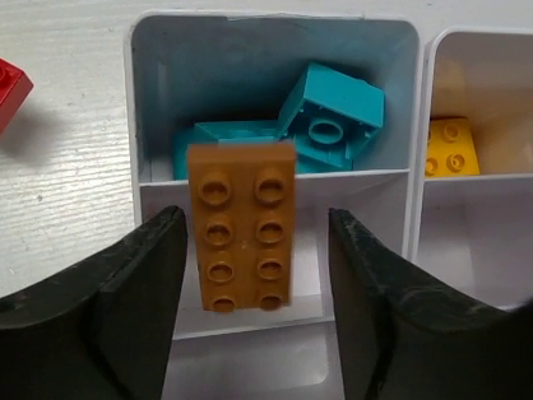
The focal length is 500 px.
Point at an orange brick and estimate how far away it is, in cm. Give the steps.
Pixel: (241, 184)
Edges: (192, 228), (293, 226)
Apparent size = sqrt((293 - 192)^2 + (228 - 226)^2) = 101 px
Real size: about 2.7 cm
Distance from the camera = focal length * real size / apparent size = 500 * 2.7 / 101 = 13.4 cm
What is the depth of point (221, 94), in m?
0.207
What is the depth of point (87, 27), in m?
0.277
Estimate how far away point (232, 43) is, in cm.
16.7
